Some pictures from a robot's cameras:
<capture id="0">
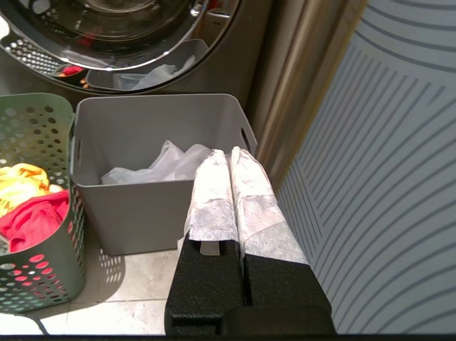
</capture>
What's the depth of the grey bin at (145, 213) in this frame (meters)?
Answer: Approximately 0.592 m.
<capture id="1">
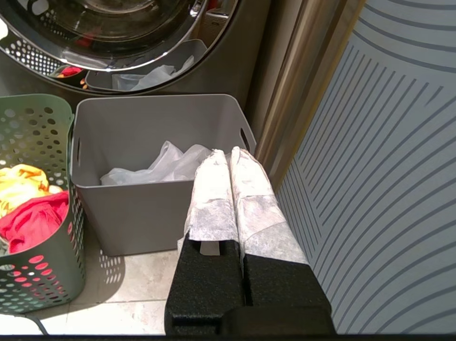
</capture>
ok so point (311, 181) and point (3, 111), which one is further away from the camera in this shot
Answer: Point (3, 111).
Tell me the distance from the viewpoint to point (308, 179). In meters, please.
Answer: Approximately 0.382 m.
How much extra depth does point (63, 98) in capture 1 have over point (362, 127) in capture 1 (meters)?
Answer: Approximately 0.386 m.
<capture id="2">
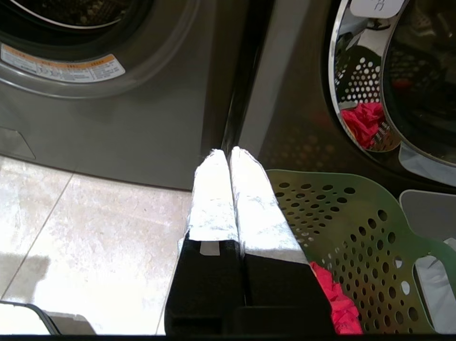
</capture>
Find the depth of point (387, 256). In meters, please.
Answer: Approximately 0.510 m.
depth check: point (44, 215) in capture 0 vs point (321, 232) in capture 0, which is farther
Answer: Point (44, 215) in capture 0.
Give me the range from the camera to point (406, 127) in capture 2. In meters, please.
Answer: Approximately 0.473 m.
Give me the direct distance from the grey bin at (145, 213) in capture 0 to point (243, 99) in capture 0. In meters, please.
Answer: Approximately 0.380 m.
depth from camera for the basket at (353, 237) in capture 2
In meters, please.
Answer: Approximately 0.599 m.
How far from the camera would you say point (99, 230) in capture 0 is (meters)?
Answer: Approximately 0.605 m.
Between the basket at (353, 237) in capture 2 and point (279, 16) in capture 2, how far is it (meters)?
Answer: Approximately 0.416 m.
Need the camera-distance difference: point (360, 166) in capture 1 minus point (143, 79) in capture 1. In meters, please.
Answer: Approximately -0.363 m.
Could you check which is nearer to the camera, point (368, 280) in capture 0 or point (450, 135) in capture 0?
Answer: Point (450, 135) in capture 0.
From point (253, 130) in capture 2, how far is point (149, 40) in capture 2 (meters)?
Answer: Approximately 0.237 m.
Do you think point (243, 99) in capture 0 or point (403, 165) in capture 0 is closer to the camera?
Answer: Point (403, 165) in capture 0.
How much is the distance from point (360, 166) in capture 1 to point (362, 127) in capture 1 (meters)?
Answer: Approximately 0.036 m.
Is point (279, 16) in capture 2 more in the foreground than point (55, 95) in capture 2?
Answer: Yes.
